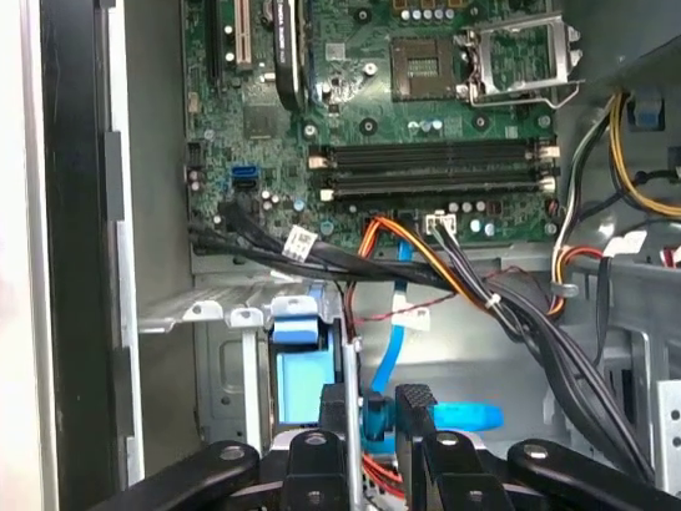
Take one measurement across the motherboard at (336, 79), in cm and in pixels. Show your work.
Actual size ≈ 24.5 cm
Endpoints: (186, 79), (568, 79)
Size in pixels = 568 − 186 = 382 px
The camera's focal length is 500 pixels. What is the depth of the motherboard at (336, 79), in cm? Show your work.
Distance = focal length × actual size / size in pixels = 500 × 24.5 / 382 = 32.1 cm
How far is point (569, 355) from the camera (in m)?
0.253
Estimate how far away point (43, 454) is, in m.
0.339
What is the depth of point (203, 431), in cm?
33.4
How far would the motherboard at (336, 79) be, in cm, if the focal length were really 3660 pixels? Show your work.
Distance = focal length × actual size / size in pixels = 3660 × 24.5 / 382 = 234.7 cm
